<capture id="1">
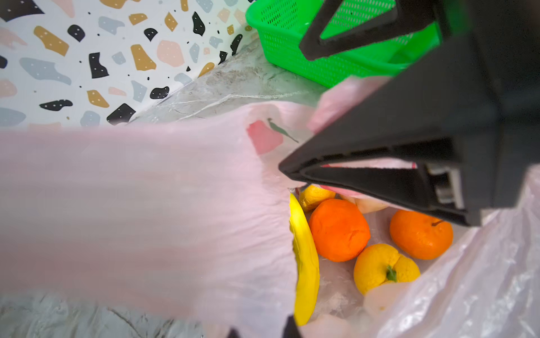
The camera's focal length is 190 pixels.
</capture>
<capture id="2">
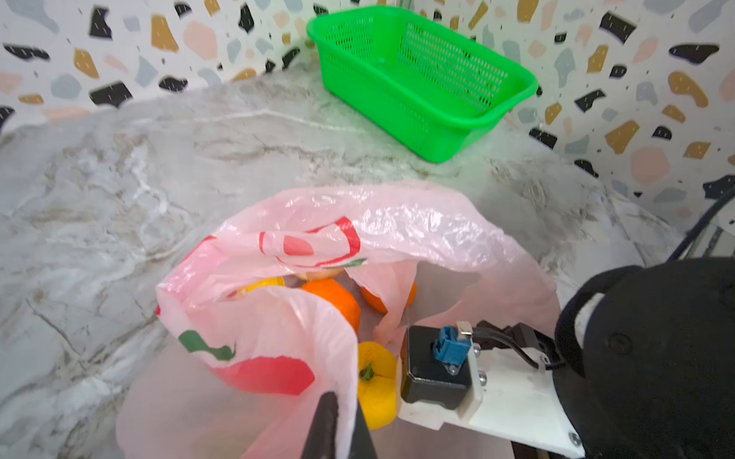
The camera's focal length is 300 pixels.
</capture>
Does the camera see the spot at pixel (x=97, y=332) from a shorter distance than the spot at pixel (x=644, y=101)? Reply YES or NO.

YES

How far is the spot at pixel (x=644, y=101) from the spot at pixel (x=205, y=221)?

718 millimeters

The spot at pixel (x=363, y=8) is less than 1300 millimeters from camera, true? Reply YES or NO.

YES

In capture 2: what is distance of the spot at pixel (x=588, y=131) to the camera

621 millimeters

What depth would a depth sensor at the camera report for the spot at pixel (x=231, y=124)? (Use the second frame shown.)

487 millimeters

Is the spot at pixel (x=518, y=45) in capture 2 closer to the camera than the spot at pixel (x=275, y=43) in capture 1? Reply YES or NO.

NO

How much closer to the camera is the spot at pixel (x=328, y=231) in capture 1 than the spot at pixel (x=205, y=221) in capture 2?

136 millimeters

